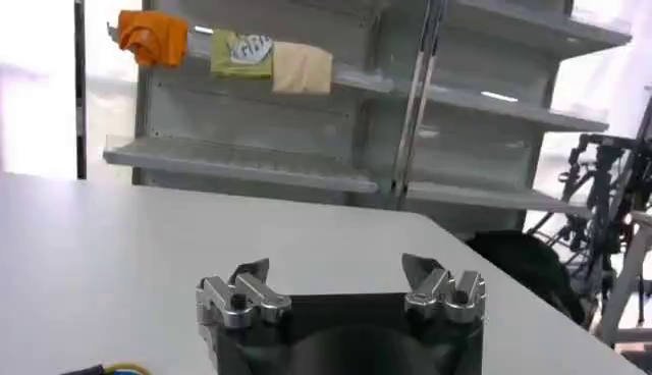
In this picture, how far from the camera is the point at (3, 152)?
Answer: 5.0 ft.
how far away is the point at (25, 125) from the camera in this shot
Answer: 5.0 ft.
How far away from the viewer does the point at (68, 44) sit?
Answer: 4.8 ft.
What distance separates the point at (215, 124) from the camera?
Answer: 4.7 ft.
